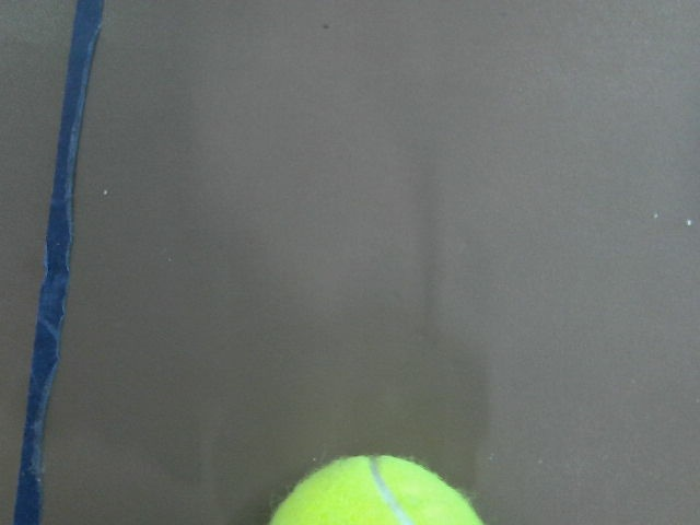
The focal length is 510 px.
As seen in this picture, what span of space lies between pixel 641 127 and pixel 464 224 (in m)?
0.070

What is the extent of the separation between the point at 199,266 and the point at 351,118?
74 mm

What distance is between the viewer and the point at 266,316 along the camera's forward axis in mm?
179

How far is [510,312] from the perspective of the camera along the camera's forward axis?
0.176m

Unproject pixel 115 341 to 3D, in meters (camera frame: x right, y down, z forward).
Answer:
(-0.083, 0.027, 0.180)

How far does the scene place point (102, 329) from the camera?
0.180 metres

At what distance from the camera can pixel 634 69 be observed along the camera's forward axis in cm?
17.6

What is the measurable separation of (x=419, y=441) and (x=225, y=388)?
0.070 meters

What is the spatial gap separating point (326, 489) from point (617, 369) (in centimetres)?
10.8

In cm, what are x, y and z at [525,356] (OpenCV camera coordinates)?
(6.1, 3.1, 17.6)

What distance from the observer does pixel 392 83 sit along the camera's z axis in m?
0.178

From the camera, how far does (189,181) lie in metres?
0.180

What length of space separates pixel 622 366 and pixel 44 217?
0.688 feet

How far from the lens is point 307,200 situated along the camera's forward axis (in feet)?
0.585

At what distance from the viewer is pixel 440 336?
0.581 ft

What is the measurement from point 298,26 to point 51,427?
166 mm

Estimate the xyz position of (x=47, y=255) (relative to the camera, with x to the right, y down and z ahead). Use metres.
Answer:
(-0.108, -0.004, 0.180)

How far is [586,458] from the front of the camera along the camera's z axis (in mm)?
176
